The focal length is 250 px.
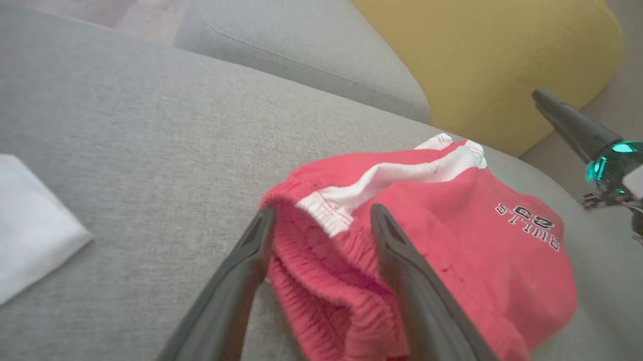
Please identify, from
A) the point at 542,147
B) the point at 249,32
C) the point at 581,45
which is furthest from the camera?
the point at 542,147

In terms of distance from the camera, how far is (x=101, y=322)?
0.08 m

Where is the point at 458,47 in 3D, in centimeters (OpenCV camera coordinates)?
(34.6, -36.3, 60.3)

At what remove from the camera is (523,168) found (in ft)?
1.48

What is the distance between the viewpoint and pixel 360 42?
0.56 meters

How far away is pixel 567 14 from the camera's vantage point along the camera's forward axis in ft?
1.42

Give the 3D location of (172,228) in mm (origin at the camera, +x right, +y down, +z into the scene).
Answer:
(-70, 18, 114)

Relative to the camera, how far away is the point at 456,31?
2.008ft

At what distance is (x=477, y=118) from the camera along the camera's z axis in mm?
572

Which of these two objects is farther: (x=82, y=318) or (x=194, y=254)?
(x=194, y=254)

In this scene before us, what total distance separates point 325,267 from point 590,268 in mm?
384

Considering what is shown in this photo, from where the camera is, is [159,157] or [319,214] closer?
[319,214]

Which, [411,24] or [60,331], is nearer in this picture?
[60,331]

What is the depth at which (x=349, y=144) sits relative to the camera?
0.734ft

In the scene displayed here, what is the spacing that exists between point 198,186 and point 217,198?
0.01 m

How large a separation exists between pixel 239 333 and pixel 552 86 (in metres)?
0.73

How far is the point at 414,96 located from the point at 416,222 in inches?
20.81

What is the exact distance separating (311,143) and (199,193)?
0.328 feet

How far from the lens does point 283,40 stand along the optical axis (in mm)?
417

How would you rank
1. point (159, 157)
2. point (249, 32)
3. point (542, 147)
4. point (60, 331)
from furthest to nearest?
1. point (542, 147)
2. point (249, 32)
3. point (159, 157)
4. point (60, 331)

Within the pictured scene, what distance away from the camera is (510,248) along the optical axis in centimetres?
18.1

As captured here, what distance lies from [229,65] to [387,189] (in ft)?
0.68

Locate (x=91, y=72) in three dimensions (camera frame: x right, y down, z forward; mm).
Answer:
(-156, -81, 158)
